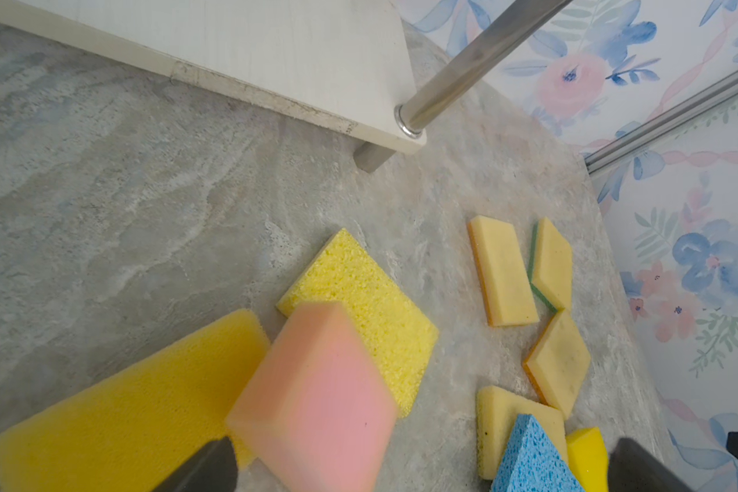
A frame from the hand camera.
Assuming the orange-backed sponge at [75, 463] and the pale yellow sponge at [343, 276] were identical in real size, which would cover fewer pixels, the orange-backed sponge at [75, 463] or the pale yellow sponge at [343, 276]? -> the pale yellow sponge
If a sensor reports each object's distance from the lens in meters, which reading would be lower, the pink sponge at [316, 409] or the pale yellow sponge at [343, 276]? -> the pink sponge
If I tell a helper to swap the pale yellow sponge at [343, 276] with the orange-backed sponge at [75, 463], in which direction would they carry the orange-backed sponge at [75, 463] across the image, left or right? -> right
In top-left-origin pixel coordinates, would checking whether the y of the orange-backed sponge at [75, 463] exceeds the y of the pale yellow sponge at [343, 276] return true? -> yes
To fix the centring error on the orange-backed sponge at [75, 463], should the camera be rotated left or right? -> left
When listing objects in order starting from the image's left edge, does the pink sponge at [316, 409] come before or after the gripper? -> before
